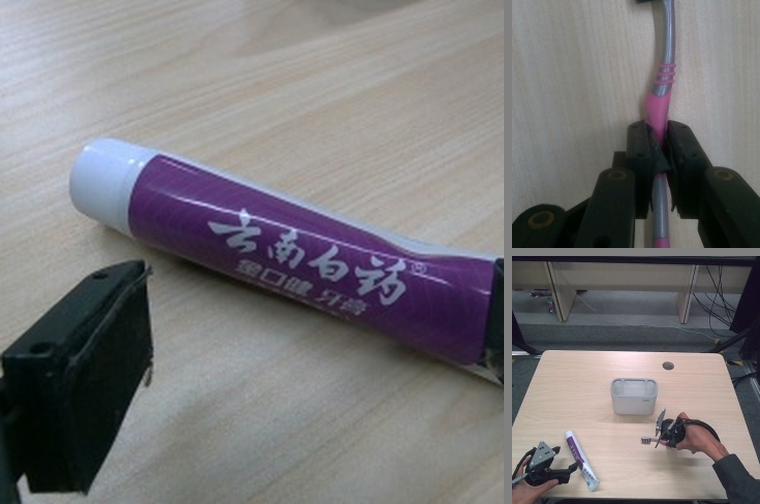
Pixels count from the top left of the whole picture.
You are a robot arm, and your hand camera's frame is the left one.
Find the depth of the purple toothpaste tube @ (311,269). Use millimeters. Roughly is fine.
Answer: 121 millimetres
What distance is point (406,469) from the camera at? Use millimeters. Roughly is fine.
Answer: 115 millimetres
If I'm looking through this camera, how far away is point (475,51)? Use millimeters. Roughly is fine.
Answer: 220 millimetres
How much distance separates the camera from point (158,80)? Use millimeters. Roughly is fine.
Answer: 206 millimetres
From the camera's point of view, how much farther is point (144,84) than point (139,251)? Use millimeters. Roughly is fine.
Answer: 50 millimetres
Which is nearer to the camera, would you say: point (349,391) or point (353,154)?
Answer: point (349,391)
